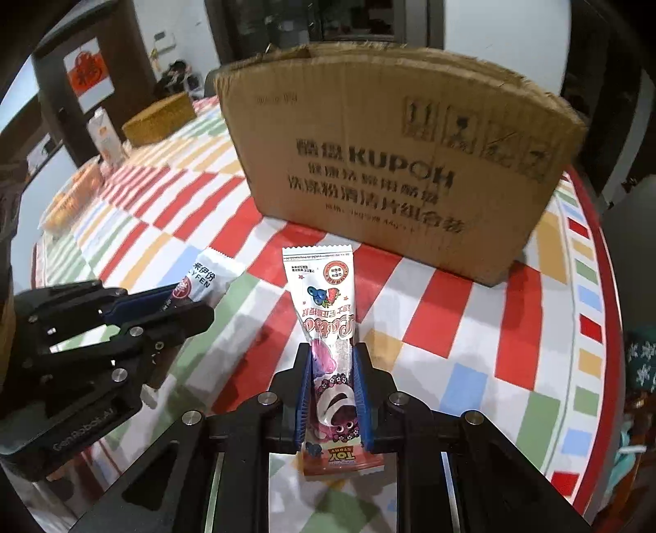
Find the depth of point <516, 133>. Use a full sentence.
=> The distance between the lens and point <516, 133> is 8.0 cm.
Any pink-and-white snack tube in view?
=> yes
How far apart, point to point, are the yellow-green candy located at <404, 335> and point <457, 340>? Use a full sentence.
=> I can't spot any yellow-green candy.
